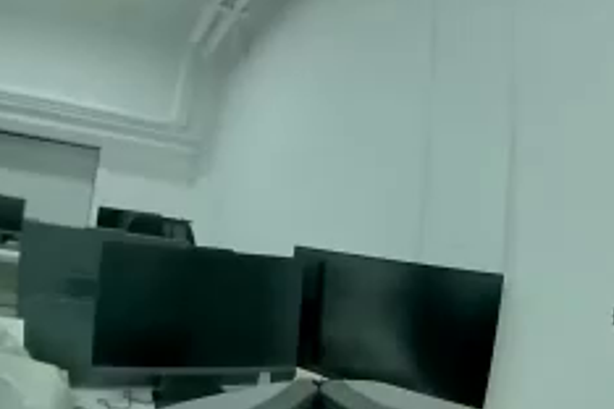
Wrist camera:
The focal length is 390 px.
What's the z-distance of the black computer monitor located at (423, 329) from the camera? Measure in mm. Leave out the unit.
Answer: 945
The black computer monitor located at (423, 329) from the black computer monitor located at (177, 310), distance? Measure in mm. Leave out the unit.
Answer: 619
